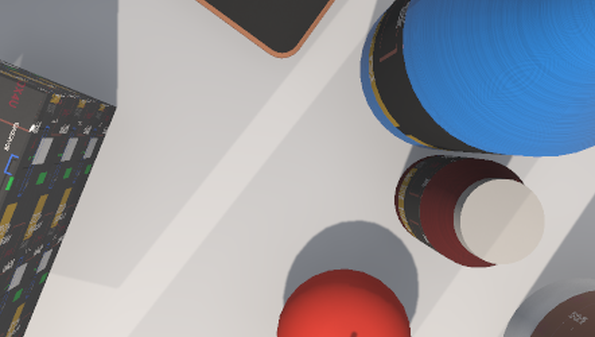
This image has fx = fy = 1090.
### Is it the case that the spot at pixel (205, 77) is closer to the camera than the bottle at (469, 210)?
no

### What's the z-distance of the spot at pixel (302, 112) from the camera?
51.1 centimetres

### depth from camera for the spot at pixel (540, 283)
51.8 centimetres

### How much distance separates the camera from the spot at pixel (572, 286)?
49.7 centimetres

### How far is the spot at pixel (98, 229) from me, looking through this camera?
50.9 centimetres

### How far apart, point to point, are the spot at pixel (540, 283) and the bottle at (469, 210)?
15.3 centimetres

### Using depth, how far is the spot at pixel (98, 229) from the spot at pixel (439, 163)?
16.6 centimetres

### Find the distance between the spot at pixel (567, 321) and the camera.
45.1 centimetres

